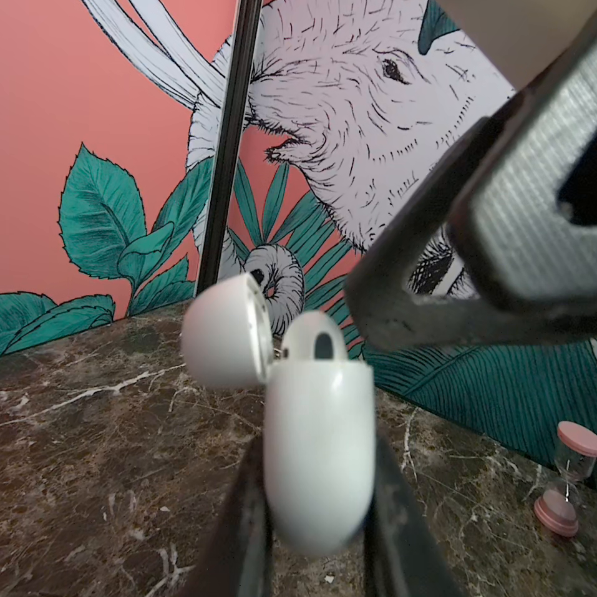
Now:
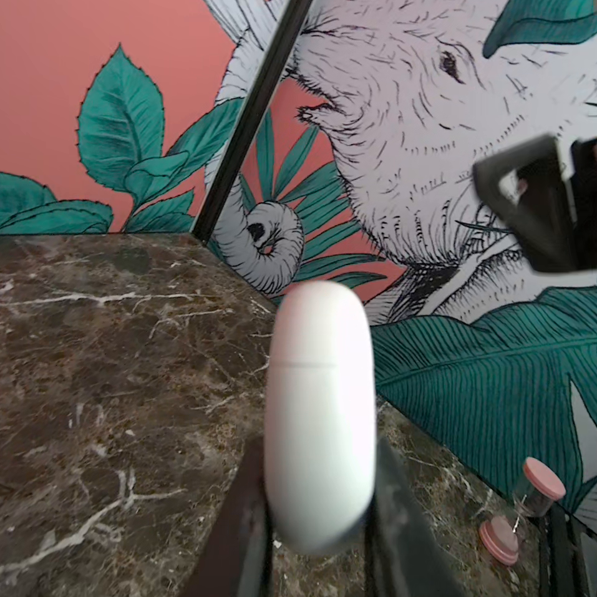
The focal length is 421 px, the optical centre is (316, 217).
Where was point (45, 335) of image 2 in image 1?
[67, 437]
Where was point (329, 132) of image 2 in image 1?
[299, 164]
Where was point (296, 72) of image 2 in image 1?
[255, 118]
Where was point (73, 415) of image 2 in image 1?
[106, 507]
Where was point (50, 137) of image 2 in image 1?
[36, 248]
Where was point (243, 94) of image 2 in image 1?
[211, 153]
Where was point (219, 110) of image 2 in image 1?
[192, 174]
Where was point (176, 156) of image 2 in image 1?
[162, 230]
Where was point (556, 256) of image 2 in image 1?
moved
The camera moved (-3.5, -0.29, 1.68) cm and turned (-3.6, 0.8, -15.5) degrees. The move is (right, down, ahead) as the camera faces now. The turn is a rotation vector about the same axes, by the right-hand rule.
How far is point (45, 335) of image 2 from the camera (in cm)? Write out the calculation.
Match in image 1: (67, 437)
Lens distortion: small, but non-square pixels can throw off triangulation
Depth by eye ≈ 43.4 cm
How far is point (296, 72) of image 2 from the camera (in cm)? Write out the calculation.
Match in image 1: (255, 118)
Lens distortion: small, but non-square pixels can throw off triangulation
Depth by eye ≈ 83.0 cm
